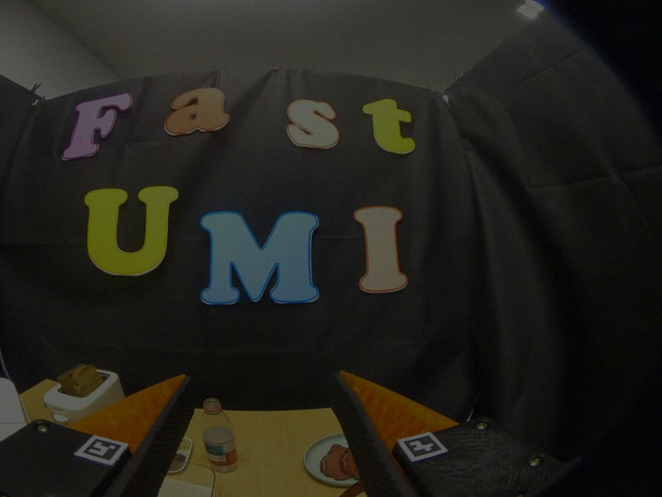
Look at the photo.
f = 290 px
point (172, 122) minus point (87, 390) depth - 41 centimetres
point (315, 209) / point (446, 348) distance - 68 centimetres
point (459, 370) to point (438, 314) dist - 25 centimetres
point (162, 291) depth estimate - 71 centimetres
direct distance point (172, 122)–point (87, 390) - 95 centimetres
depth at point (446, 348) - 85 centimetres
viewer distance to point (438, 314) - 87 centimetres
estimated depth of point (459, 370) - 83 centimetres
